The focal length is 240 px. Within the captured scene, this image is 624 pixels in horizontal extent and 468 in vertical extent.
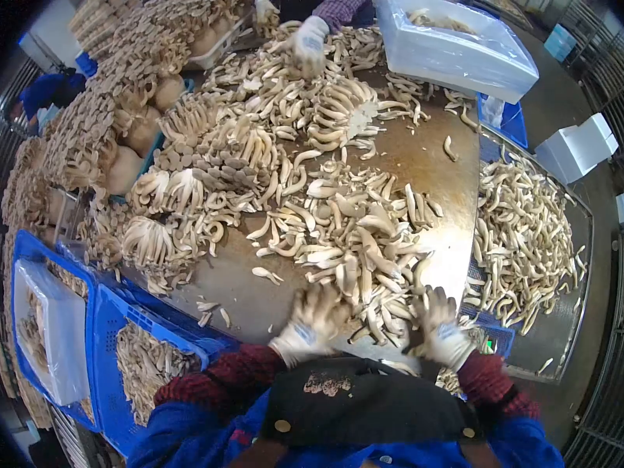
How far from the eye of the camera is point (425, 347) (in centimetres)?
39.4

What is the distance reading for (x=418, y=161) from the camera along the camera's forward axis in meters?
0.533

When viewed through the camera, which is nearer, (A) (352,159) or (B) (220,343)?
(B) (220,343)

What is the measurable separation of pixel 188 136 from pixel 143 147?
0.619 ft

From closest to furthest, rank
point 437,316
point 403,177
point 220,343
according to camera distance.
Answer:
point 437,316
point 220,343
point 403,177

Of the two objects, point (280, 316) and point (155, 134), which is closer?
point (280, 316)

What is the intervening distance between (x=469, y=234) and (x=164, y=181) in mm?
727

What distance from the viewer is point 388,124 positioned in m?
0.564

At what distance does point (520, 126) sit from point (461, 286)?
187.7cm

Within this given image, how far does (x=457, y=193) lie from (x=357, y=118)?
0.302 metres

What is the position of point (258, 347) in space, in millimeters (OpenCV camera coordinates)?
(-97, 198, 383)

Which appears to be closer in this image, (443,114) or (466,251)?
(466,251)

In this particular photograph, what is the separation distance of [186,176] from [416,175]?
540mm

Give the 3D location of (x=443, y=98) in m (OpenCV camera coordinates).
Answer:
(0.397, -0.427, 0.577)

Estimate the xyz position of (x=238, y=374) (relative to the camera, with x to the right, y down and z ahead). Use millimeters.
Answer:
(-121, 221, 323)

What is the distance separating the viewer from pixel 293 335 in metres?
0.412

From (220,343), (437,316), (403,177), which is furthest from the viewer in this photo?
(403,177)

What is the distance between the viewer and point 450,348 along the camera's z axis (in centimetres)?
34.9

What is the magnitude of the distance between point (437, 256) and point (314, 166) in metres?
0.354

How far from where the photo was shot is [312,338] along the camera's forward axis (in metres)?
0.404

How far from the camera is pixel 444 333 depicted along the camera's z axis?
0.374 meters

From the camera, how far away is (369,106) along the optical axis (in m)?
0.491

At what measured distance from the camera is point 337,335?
46.1cm
